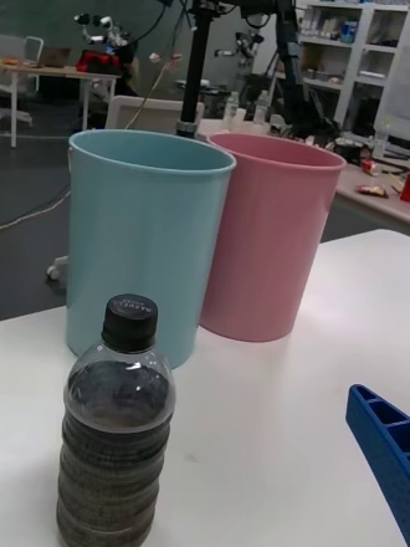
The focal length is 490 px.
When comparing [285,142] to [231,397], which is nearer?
[231,397]

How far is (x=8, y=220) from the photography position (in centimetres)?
299.0

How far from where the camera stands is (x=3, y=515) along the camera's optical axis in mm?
339

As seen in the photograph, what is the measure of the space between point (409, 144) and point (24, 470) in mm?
6980

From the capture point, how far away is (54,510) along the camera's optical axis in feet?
1.150

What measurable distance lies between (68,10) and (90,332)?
7.177 metres

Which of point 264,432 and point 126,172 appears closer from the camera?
point 126,172

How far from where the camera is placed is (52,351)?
519 mm

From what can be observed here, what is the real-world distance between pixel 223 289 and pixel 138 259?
16.2 centimetres

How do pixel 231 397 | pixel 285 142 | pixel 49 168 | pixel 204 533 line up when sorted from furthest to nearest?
1. pixel 49 168
2. pixel 285 142
3. pixel 231 397
4. pixel 204 533

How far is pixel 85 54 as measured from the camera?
468.3cm

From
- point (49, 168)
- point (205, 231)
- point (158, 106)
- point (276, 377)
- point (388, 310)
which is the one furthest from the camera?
point (49, 168)

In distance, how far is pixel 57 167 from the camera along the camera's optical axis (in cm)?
418.7

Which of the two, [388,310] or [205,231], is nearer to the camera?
[205,231]

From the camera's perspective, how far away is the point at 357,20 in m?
6.880

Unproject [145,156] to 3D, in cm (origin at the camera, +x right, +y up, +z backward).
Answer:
(-6.7, 13.3, -54.8)

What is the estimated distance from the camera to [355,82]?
697.8 cm

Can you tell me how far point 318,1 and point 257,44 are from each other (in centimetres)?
107.2

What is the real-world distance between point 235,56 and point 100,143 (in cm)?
745.6

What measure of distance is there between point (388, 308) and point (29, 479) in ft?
1.875

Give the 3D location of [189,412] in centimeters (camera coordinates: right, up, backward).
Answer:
(-1.6, -13.4, -47.4)

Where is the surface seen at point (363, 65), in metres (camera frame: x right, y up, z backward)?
(2.216, 2.924, -6.931)

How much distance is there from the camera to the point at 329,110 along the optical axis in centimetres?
731.3
